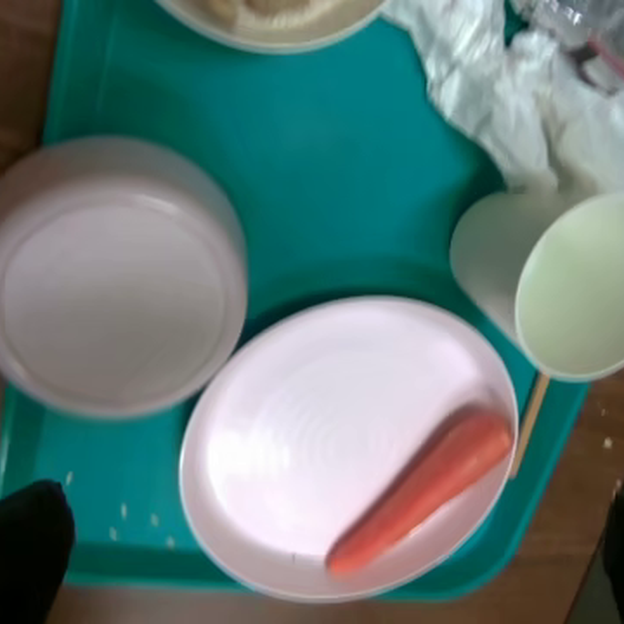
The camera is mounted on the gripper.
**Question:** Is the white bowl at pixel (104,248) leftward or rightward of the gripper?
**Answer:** left

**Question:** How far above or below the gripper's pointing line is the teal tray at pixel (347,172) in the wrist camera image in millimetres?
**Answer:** up: 14

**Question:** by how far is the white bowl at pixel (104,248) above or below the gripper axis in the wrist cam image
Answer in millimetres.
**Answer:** up: 5

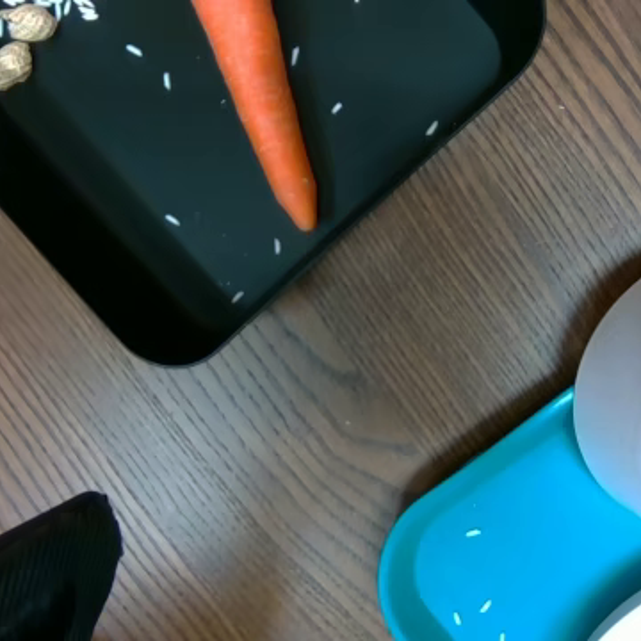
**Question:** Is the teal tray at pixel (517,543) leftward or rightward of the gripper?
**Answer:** right

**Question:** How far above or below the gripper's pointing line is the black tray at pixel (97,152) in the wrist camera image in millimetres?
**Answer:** up: 31

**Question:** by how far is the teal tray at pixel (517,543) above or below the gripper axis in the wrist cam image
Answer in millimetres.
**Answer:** down: 120

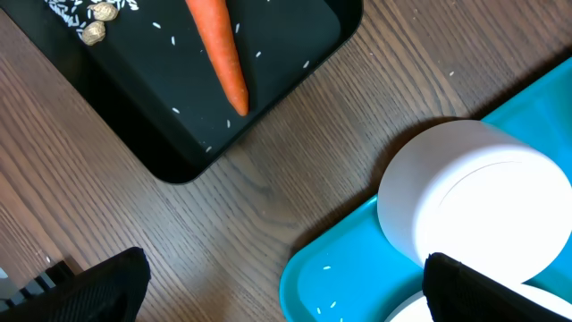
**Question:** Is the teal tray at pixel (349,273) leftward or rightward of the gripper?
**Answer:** right

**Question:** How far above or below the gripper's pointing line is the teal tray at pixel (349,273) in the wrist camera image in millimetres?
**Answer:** down: 120

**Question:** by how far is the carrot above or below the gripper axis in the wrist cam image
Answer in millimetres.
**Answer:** up: 58

